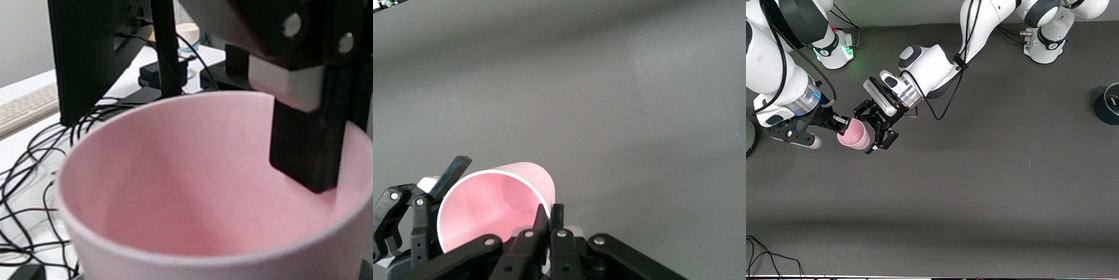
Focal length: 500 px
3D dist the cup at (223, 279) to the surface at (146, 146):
0.070 m
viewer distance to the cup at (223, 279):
0.097 m
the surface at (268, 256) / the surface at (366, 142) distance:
0.050 m
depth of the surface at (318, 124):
0.137 m
